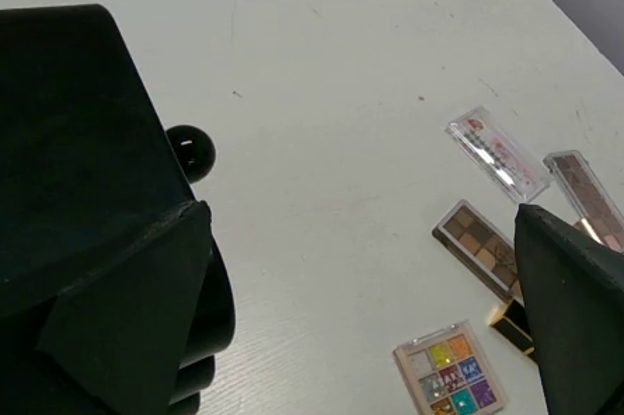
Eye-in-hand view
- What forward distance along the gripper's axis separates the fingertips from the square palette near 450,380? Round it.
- 2 inches.
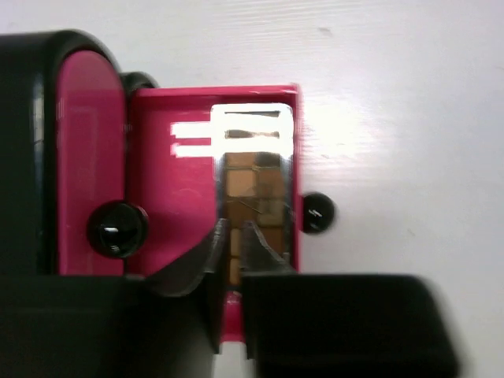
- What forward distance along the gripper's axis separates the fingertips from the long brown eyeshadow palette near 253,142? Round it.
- 3 inches.
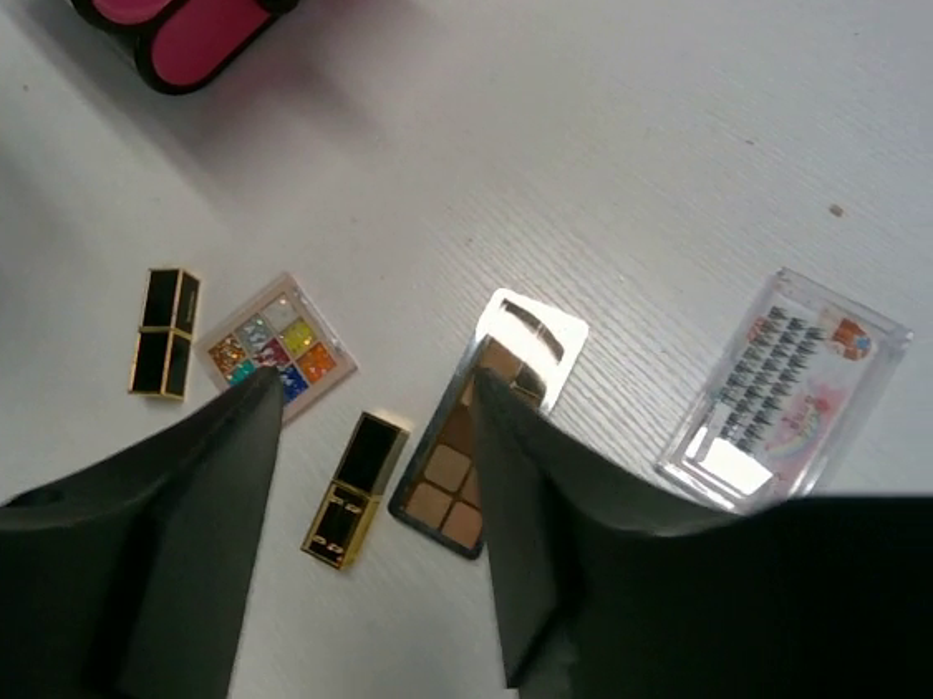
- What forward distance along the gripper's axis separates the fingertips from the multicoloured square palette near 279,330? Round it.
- 6 inches.
